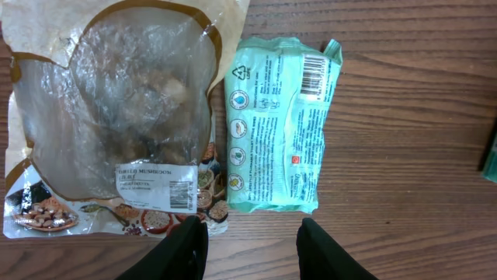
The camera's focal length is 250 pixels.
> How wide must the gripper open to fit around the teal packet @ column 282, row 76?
6.4 centimetres
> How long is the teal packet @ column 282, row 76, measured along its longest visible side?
12.3 centimetres
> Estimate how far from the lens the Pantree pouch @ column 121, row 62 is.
13.7 centimetres
